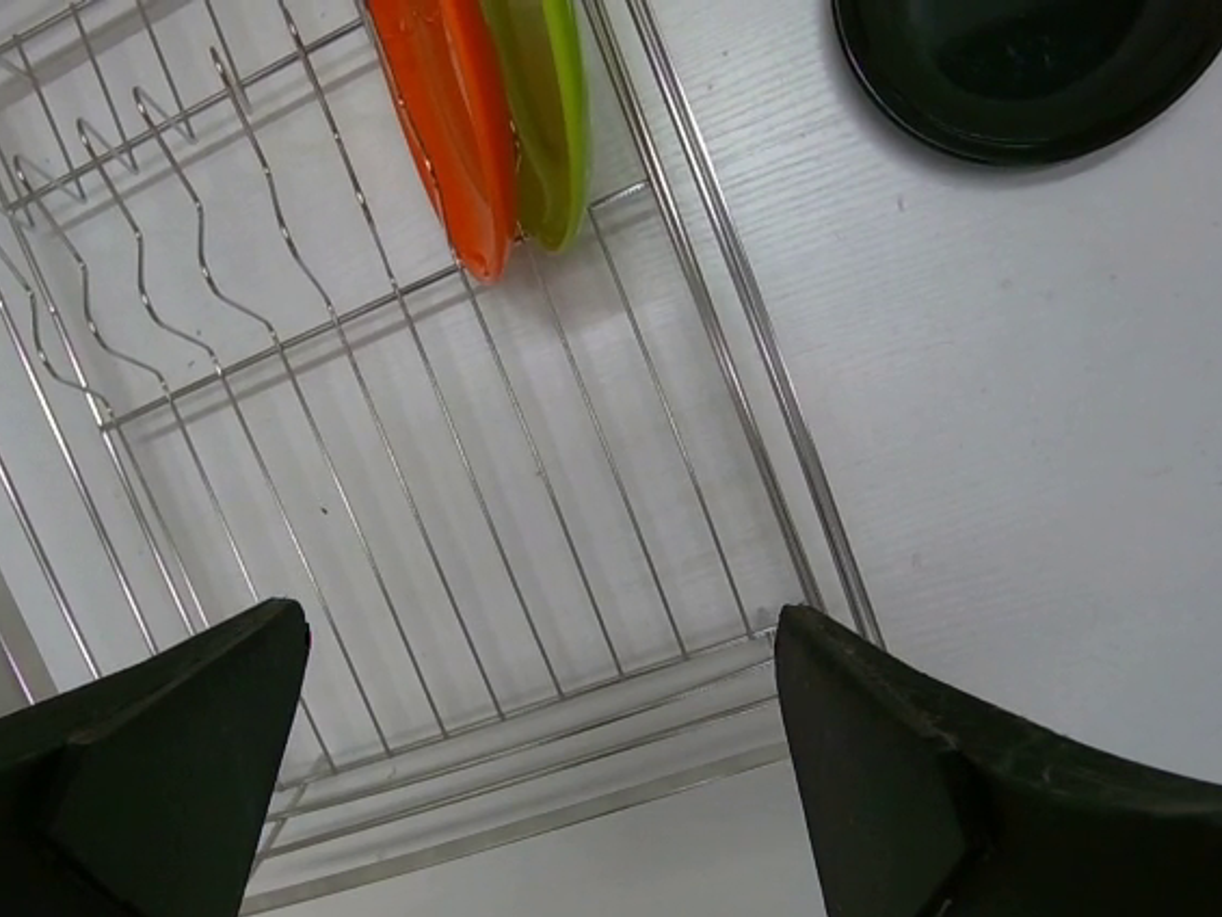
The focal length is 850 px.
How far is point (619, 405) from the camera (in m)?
0.38
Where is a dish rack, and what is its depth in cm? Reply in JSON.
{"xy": [219, 379], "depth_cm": 40.4}
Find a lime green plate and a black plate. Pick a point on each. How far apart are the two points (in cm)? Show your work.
Lime green plate: pixel (554, 59), depth ≈ 23.3 cm
Black plate: pixel (998, 81), depth ≈ 32.9 cm
Offset across the image ≈ 17.9 cm
Depth offset = 32.9 - 23.3 = 9.6 cm
Straight-line distance = sqrt(offset across the image^2 + depth offset^2) = sqrt(17.9^2 + 9.6^2) = 20.3 cm
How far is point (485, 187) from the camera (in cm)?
26.4
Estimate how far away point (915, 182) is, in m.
0.35
